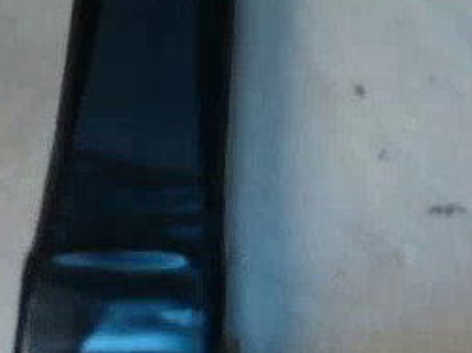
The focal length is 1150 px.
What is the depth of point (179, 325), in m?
0.14
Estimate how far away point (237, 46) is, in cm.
16.9
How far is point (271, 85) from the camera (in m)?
0.17
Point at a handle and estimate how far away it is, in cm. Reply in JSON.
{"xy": [123, 301], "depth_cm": 14.0}
